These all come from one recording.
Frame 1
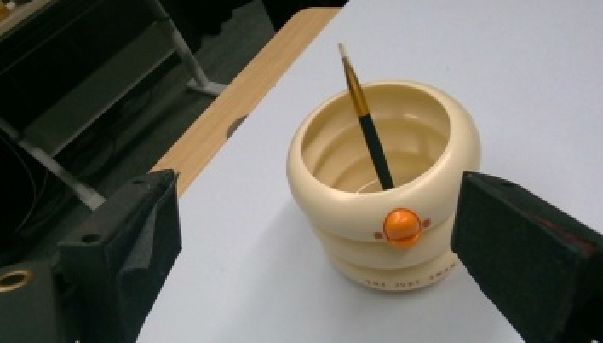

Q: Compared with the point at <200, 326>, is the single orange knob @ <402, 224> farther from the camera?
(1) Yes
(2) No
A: (2)
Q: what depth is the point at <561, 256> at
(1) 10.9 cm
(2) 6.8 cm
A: (2)
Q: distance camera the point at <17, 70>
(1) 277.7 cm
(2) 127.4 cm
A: (2)
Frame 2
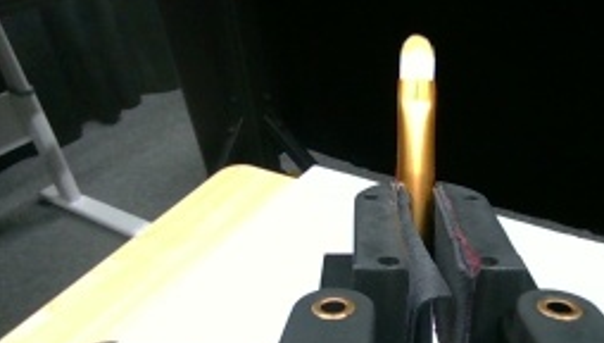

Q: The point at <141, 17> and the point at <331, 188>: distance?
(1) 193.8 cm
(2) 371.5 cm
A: (1)
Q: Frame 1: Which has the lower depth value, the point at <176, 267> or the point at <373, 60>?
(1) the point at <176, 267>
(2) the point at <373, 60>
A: (1)
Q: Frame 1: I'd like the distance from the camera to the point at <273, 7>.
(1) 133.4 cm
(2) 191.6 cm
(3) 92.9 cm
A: (1)
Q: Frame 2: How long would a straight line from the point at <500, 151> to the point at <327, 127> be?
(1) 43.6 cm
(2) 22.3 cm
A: (1)
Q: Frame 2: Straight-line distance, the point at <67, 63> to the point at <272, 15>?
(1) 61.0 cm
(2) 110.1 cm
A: (2)
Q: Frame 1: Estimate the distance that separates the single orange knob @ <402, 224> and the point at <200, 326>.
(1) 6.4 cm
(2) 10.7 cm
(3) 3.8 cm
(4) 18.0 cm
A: (4)
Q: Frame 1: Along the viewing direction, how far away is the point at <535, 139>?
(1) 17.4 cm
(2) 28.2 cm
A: (2)
